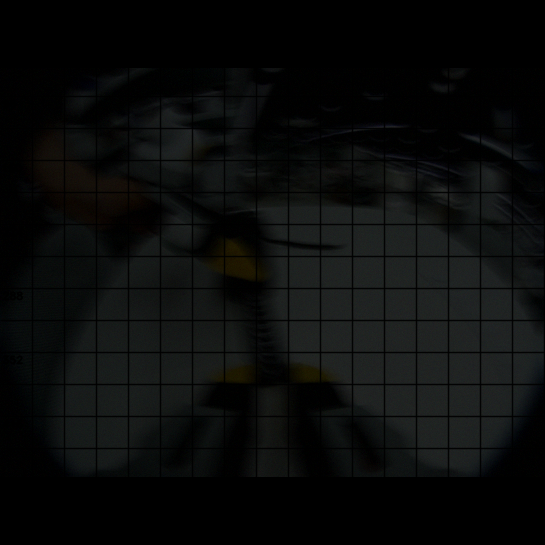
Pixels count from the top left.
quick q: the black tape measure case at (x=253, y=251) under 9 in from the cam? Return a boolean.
true
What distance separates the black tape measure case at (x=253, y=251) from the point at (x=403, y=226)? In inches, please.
21.7
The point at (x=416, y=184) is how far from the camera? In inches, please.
151.8
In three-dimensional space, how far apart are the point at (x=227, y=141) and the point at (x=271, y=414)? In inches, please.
91.1
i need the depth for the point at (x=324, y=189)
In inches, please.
176.6
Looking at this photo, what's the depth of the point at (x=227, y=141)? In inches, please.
62.7
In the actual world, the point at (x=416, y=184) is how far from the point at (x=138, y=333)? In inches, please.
265.0
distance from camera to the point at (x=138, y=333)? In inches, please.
5.9
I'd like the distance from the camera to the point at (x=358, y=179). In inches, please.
161.1
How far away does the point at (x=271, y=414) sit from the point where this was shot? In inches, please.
4.0
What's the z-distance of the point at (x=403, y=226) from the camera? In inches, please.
18.5
